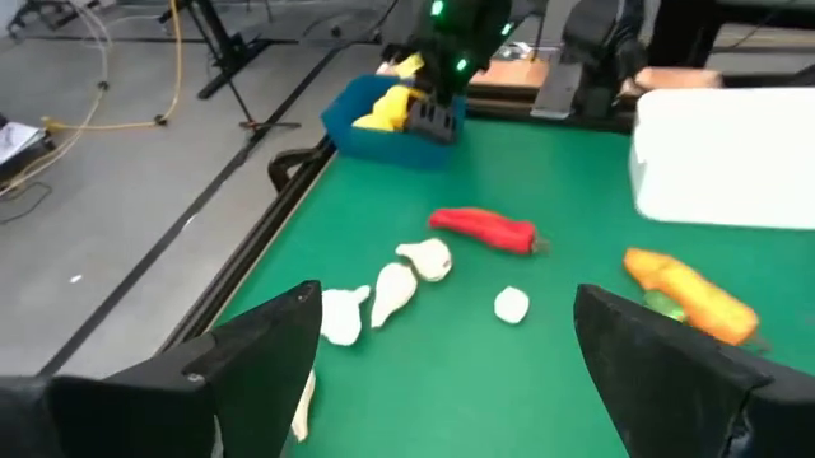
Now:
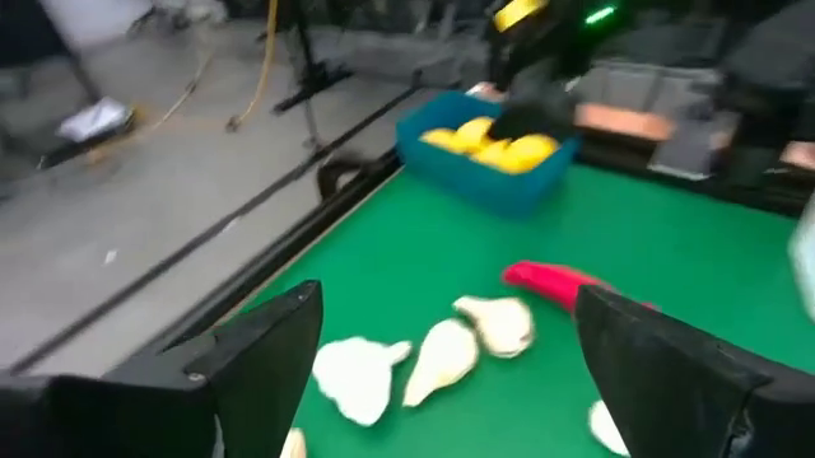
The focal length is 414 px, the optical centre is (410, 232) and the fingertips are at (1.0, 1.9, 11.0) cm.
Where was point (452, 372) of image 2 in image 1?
[401, 298]
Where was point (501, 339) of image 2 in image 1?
[430, 268]
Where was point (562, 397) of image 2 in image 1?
[477, 301]
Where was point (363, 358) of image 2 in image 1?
[337, 301]
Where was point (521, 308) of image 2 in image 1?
[441, 243]
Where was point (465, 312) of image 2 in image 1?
[403, 255]
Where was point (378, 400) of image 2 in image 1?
[354, 327]
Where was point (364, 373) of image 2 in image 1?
[339, 311]
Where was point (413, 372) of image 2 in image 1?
[374, 304]
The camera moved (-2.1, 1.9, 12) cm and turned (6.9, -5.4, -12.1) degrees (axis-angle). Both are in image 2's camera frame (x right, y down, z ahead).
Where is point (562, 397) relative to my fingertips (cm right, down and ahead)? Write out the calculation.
Same point in image 1: (477, 301)
Lens distortion: small
With the camera's turn undone = (477, 301) rotated by (-6.9, 5.4, 12.1) degrees = (498, 373)
Disparity in x = 498 - 562 = -64 px
Pixels from centre = 498 - 410 = 88 px
Depth = (focal length * move right - pixels from centre * move ahead) / disparity = (414 * (-2.1) - 88 * 12) / (-64) = (-869.4 - 1056) / (-64) = -1925.4 / (-64) = 30.1 cm
Right of the camera ≈ 11.1 cm
Down from the camera ≈ 12.2 cm
Offset = (right, down, depth) - fingertips = (11.1, 12.2, 30.1) - (1.0, 1.9, 11.0) = (10.1, 10.3, 19.1) cm
Between the fingers? no
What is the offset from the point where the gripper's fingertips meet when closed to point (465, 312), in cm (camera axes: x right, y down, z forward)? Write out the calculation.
Same point in image 1: (403, 255)
Lens distortion: small
With the camera's turn undone = (403, 255) rotated by (-6.9, 5.4, 12.1) degrees = (432, 307)
Disparity in x = 432 - 465 = -33 px
Pixels from centre = 432 - 410 = 22 px
Depth = (focal length * move right - pixels from centre * move ahead) / disparity = (414 * (-2.1) - 22 * 12) / (-33) = (-869.4 - 264) / (-33) = -1133.4 / (-33) = 34.3 cm
Right of the camera = (x - centre x) * depth / focal length = (465 - 410) * 34.3 / 414 = 4.6 cm
Down from the camera = (y - centre y) * depth / focal length = (312 - 232) * 34.3 / 414 = 6.6 cm
Offset = (right, down, depth) - fingertips = (4.6, 6.6, 34.3) - (1.0, 1.9, 11.0) = (3.6, 4.7, 23.3) cm
Between the fingers? no
